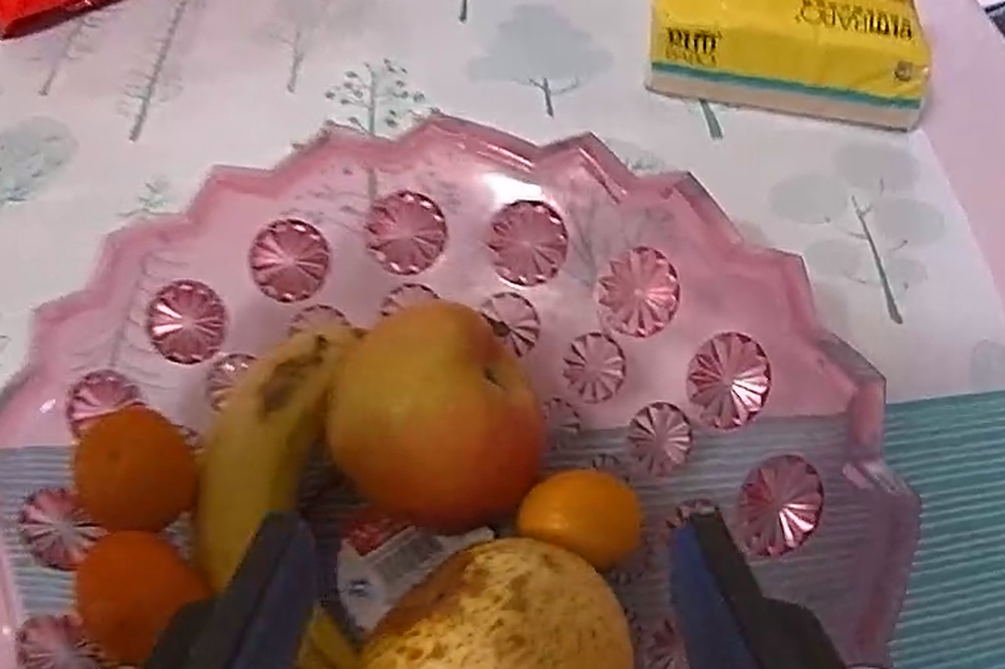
By true physical size, the smaller of the yellow tissue pack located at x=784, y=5 and the apple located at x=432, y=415 is the apple.
Toward the yellow tissue pack located at x=784, y=5, the apple located at x=432, y=415 needs a camera-frame move of 6.0 inches to the right, 6.7 inches up and 4.6 inches forward.
